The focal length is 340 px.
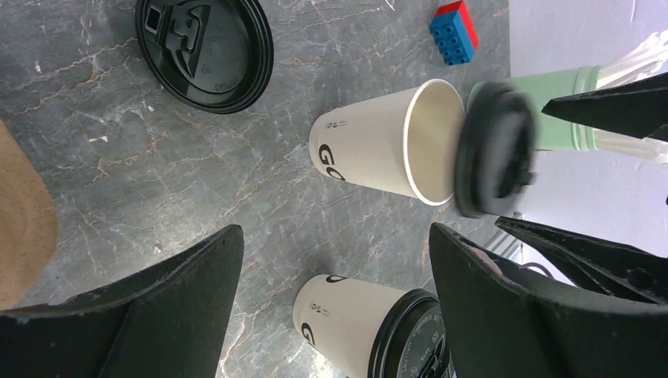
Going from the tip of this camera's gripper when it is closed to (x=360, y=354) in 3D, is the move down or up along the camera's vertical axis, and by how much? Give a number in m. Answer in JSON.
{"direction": "down", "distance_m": 0.092}

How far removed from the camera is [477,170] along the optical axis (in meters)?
0.193

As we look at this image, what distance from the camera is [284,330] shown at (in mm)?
298

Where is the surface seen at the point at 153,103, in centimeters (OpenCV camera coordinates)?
(-11.6, -5.4, 21.0)

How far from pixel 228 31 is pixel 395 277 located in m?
0.315

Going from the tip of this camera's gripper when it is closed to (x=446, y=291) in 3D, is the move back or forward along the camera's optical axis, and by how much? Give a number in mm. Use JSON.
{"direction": "back", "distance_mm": 24}

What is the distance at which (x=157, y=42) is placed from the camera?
0.664 ft

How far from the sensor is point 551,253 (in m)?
0.191

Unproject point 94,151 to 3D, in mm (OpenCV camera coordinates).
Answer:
(-139, -22, 191)

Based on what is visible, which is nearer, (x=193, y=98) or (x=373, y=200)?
(x=193, y=98)

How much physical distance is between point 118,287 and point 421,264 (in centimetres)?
41.1

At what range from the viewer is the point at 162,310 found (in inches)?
3.19

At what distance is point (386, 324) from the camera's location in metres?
0.224

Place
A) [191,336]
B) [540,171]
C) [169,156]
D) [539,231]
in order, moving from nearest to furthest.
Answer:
[191,336] → [539,231] → [169,156] → [540,171]

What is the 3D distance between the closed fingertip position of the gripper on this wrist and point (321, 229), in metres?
0.172

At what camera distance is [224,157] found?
0.246 meters

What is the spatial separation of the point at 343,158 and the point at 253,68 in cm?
9.4

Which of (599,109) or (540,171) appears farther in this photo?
(540,171)

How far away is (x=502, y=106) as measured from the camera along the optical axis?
0.194m

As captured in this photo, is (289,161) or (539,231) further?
(289,161)

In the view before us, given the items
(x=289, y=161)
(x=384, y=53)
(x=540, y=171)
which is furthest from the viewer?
(x=540, y=171)

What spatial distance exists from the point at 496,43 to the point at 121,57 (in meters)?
0.561

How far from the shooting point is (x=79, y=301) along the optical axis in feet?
0.243

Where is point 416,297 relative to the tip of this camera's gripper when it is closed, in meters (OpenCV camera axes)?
(0.056, 0.058, 0.092)

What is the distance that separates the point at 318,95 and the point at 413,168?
108 millimetres

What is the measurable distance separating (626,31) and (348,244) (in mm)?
563

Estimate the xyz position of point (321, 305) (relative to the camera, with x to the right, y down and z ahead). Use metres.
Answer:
(-0.015, 0.094, 0.278)
